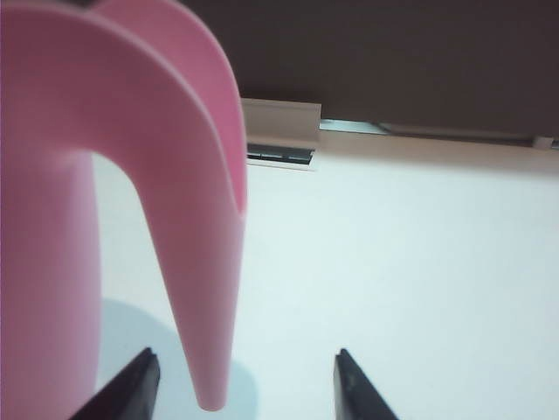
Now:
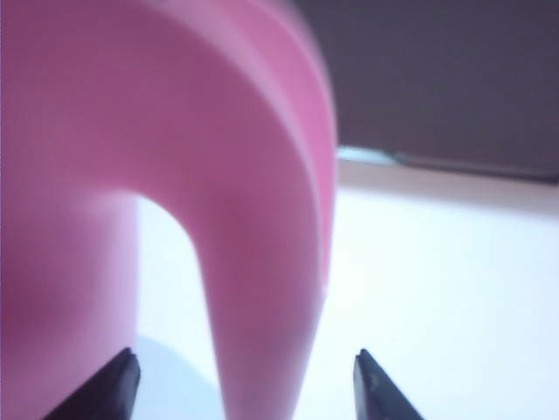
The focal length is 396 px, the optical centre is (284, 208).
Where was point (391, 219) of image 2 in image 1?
[378, 182]
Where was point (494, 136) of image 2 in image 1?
[472, 102]
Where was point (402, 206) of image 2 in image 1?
[388, 171]
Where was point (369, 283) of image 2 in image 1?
[360, 238]
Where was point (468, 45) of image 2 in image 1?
[445, 16]
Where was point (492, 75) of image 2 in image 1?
[468, 43]
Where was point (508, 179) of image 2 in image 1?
[487, 142]
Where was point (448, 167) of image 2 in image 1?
[430, 133]
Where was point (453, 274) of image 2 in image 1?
[435, 227]
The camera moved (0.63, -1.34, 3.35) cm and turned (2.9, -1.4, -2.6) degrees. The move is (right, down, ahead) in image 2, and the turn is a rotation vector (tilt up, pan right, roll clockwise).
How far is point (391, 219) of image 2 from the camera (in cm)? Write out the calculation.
Match in image 1: (378, 182)
Lens distortion: small
Corrected for the turn = (378, 182) rotated by (-2.9, 1.4, 2.6) degrees = (389, 207)
Parallax in y = 207 - 219 = -12 px
Pixels from centre = 207 - 208 = -1 px
Depth = (focal length * move down - pixels from centre * move ahead) / parallax = (396 * (-1.34) - (-1) * 3.35) / (-12) = (-530.64 - (-3.35)) / (-12) = -527.29 / (-12) = 43.9 cm
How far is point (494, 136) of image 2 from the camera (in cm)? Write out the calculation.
Match in image 1: (472, 102)
Lens distortion: small
Corrected for the turn = (472, 102) rotated by (-2.9, 1.4, 2.6) degrees = (486, 131)
Parallax in x = 486 - 494 = -8 px, too small to triangulate
Depth: about 52.6 cm
